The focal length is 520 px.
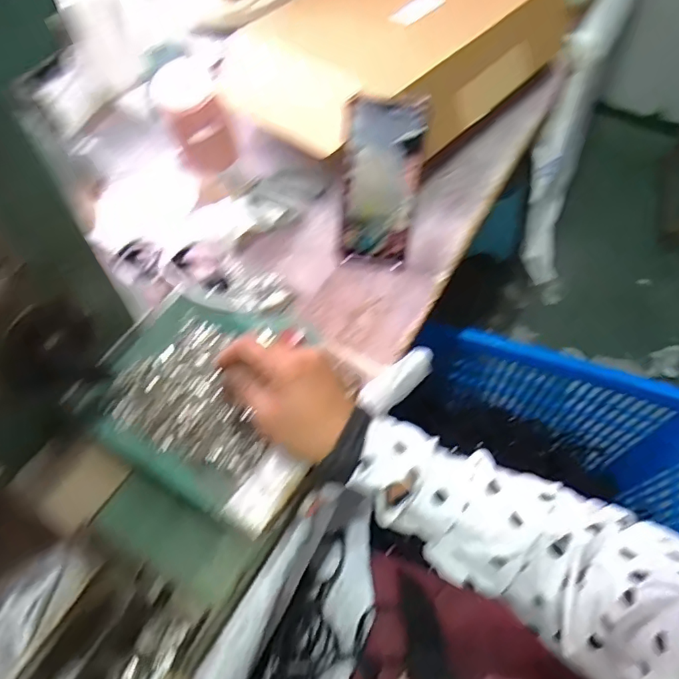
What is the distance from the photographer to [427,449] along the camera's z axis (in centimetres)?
35.6

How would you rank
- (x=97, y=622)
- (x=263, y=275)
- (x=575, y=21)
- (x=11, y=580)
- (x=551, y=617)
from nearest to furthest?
(x=11, y=580) → (x=97, y=622) → (x=551, y=617) → (x=263, y=275) → (x=575, y=21)

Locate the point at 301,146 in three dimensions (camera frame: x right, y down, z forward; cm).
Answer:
(-4.6, -22.9, 61.5)

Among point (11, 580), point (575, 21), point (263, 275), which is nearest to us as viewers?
point (11, 580)

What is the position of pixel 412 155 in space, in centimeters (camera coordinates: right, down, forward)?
(6.9, -17.5, 49.2)

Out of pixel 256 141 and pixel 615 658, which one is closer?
pixel 615 658

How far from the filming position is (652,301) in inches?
61.92

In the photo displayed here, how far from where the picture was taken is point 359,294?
55.5 cm

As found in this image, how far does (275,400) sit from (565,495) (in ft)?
0.680

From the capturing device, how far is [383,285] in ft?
1.833

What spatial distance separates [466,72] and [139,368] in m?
0.509

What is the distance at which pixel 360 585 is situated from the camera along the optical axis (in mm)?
512

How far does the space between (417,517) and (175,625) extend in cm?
17.0

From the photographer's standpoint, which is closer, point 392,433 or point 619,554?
point 619,554

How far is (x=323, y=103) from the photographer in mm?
616

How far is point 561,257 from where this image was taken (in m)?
1.470

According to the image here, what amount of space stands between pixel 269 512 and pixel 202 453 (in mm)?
73

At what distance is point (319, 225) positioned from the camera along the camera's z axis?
1.920ft

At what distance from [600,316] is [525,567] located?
133.2cm

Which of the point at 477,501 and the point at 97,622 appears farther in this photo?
the point at 477,501

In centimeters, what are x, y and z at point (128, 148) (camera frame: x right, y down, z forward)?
(-26.5, -24.0, 65.0)

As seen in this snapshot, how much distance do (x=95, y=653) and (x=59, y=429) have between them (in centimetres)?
18.2

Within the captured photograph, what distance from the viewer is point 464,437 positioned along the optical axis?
1084mm
